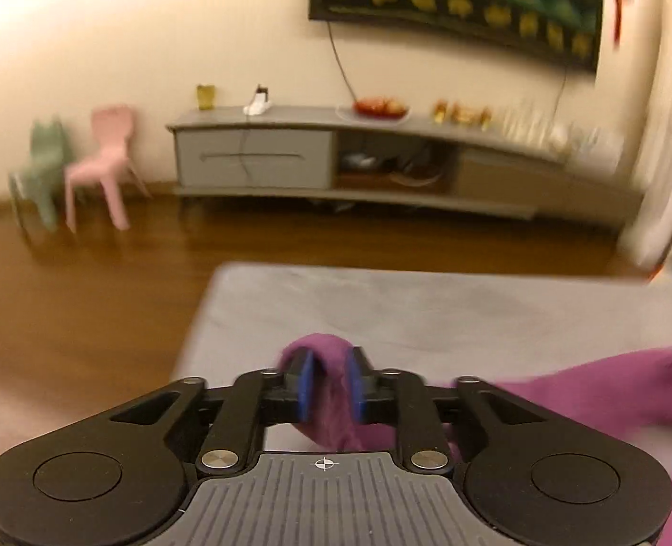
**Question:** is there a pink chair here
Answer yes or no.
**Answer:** Yes.

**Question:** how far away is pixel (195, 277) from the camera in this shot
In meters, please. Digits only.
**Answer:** 1.39

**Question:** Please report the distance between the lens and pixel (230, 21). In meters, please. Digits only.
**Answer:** 1.27

